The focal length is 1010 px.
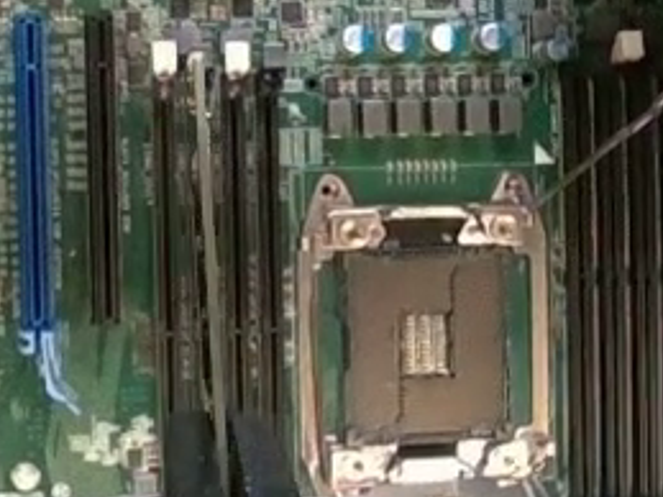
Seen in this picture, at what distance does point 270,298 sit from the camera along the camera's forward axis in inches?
12.06

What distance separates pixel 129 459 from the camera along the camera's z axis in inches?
11.97

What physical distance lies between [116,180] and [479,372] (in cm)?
12.6

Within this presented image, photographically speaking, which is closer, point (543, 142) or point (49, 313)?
point (49, 313)

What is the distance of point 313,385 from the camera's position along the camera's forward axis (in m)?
0.313

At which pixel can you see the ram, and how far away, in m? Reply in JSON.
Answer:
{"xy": [211, 260], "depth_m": 0.296}

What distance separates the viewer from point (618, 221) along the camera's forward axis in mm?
331

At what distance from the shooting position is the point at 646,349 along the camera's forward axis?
0.335m

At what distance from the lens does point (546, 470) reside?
33.2 centimetres

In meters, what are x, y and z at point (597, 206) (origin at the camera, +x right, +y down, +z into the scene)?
(0.080, -0.014, 0.330)

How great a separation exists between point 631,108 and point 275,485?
0.233m

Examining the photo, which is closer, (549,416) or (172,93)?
(172,93)

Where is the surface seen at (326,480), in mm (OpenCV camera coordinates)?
(-3, 69, 314)

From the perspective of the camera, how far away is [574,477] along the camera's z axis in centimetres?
33.3

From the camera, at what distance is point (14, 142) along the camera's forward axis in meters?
0.288

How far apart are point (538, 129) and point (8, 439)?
0.187 metres

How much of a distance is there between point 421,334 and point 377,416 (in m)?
0.028

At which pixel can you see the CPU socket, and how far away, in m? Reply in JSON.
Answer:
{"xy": [423, 334], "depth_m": 0.320}
